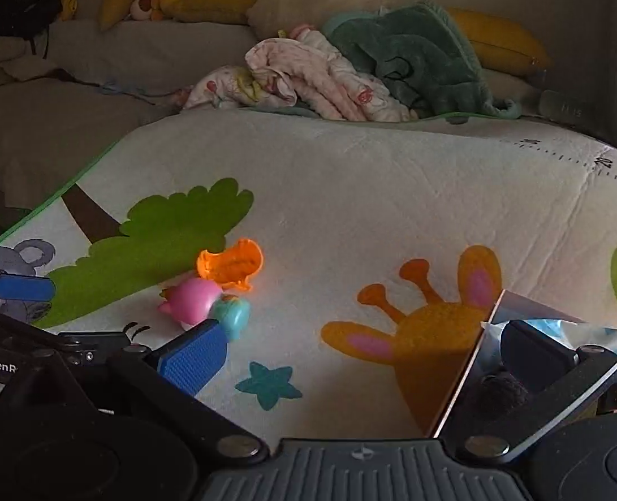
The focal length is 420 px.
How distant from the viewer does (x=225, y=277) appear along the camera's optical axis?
381 millimetres

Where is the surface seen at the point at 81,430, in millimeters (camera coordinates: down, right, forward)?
(30, -39, 59)

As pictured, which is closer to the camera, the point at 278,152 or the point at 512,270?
the point at 512,270

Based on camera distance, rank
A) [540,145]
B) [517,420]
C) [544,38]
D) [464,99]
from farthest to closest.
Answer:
[544,38], [464,99], [540,145], [517,420]

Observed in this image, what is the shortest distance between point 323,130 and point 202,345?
42.3 centimetres

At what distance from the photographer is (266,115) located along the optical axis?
0.565 meters

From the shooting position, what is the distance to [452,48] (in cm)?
85.3

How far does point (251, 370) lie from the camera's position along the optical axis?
30.3 centimetres

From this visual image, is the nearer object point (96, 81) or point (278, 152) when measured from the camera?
point (278, 152)

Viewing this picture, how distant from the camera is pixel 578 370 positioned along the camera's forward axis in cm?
7.4

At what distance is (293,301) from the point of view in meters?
0.381

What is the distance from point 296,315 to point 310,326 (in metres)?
0.019

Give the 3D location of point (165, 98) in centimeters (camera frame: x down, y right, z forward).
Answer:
(-51.3, -50.7, 134.2)

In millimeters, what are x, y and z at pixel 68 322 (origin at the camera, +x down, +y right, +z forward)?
(62, -205, 313)

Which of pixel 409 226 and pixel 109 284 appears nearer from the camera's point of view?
pixel 109 284

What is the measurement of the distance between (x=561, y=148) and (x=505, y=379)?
0.367 metres

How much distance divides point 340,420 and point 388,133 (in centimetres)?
34.3

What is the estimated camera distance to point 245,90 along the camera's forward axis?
85.7cm

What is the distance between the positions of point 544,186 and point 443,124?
0.413 m

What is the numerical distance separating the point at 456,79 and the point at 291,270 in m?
0.673

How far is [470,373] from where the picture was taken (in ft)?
0.750

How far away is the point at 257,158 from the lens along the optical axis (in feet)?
1.631

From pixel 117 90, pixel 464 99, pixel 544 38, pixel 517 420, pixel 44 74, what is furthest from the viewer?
pixel 44 74
